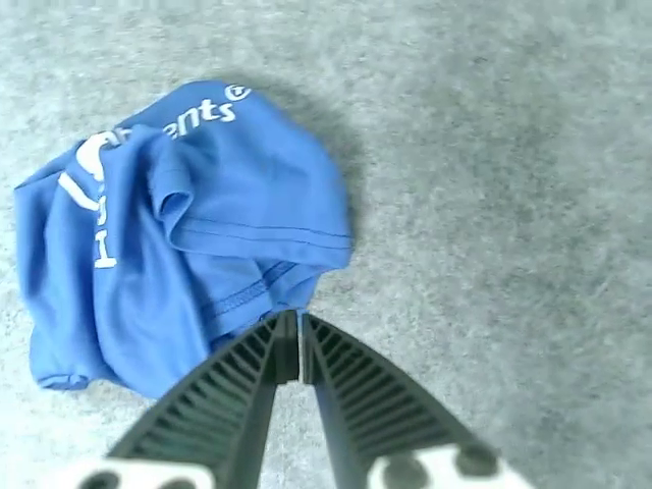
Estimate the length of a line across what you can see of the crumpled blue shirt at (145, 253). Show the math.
True span ≈ 17.8 cm
Endpoints: (34, 322), (321, 145)
Apparent span = √((321 − 34)² + (322 − 145)²) = 337 px
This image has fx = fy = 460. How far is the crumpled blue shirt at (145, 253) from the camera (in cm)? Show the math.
Depth = focal length × true span / apparent span = 460 × 17.8 / 337 = 24.3 cm
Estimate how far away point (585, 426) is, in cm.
26.1
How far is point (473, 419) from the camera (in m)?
0.27
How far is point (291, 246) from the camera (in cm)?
23.1
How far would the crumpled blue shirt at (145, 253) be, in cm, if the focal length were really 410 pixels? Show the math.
Depth = focal length × true span / apparent span = 410 × 17.8 / 337 = 21.7 cm
